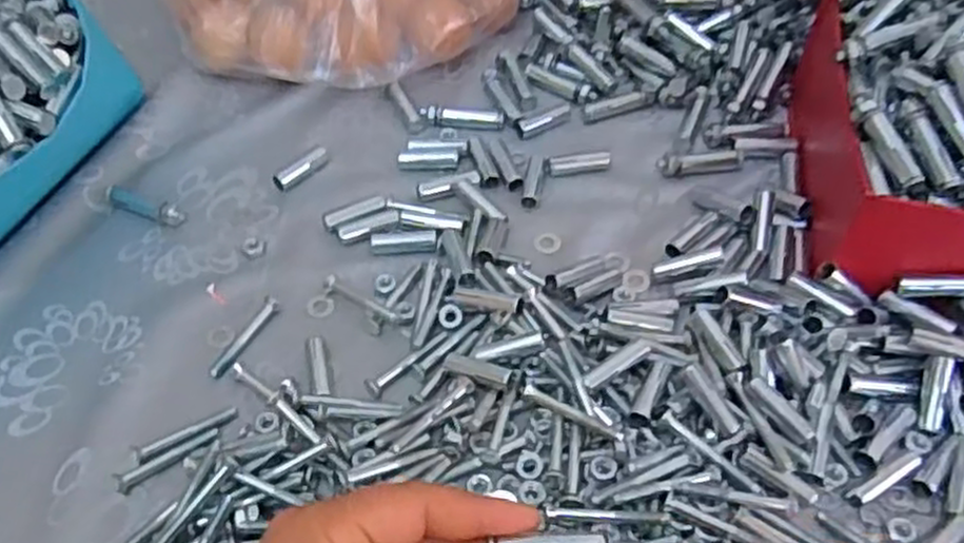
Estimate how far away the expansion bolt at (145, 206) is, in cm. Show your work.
Opposite edges: (107, 194), (183, 222)
Real size ≈ 5.1 cm
Size in the image = √((183 - 107)² + (222 - 194)²) = 81 px
Focal length ≈ 790 px
Distance = focal length · real size / size in the image = 790 · 5.1 / 81 = 49.7 cm
